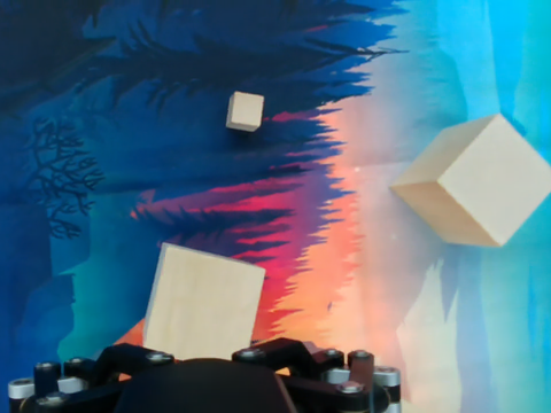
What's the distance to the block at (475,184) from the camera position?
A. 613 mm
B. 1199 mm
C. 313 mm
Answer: C
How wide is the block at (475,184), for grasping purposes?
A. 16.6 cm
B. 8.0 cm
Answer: B
